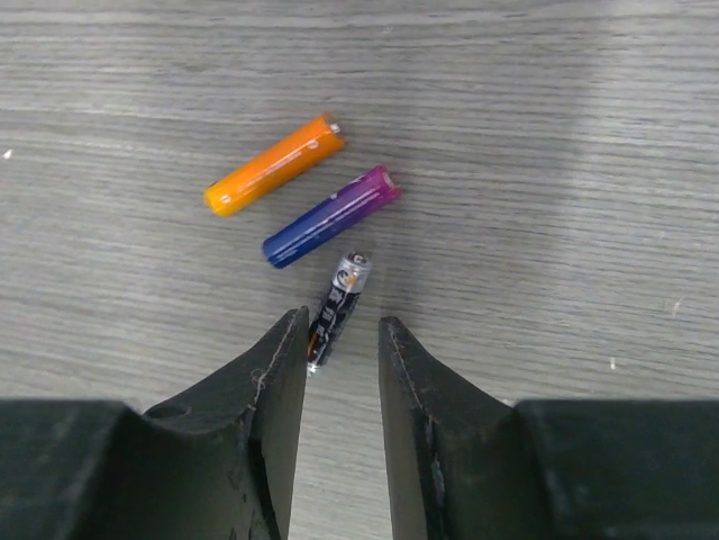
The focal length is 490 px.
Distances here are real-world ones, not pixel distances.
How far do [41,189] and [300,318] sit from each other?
4.10 inches

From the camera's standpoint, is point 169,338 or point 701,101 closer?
point 701,101

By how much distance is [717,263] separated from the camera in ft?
0.41

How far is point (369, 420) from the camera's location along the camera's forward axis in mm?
167

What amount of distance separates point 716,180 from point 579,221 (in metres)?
0.03

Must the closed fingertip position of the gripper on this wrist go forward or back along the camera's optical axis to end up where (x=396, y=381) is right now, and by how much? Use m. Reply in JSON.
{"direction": "back", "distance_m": 0.051}

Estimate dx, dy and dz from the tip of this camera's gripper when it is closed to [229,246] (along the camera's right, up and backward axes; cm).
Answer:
(-3.6, 2.5, -0.6)

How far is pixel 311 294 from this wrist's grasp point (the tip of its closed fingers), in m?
0.01

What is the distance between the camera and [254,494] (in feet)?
0.23

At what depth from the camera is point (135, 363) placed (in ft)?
0.59

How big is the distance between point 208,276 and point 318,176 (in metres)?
0.05

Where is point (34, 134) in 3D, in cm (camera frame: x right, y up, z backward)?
(-10.7, 4.5, -15.7)

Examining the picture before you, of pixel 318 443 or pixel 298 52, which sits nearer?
pixel 298 52

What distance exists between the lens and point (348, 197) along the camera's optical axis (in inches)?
5.19

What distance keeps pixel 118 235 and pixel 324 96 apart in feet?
0.28

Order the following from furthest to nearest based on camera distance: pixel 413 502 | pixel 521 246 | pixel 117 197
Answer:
pixel 117 197 → pixel 521 246 → pixel 413 502

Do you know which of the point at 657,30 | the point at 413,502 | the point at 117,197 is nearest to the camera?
the point at 413,502

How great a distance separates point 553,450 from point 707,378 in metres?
0.13

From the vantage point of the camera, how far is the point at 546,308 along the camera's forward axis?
0.457 feet

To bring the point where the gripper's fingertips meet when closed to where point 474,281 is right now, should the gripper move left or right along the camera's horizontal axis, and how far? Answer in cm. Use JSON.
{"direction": "right", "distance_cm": 3.9}

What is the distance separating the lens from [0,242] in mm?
176

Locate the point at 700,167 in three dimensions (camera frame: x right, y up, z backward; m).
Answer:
(0.083, 0.025, -0.118)

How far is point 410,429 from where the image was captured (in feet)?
0.25

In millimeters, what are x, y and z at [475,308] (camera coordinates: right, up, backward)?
(34, -11, -144)

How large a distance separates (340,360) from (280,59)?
9.3 cm

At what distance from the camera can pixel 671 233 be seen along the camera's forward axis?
0.410 ft
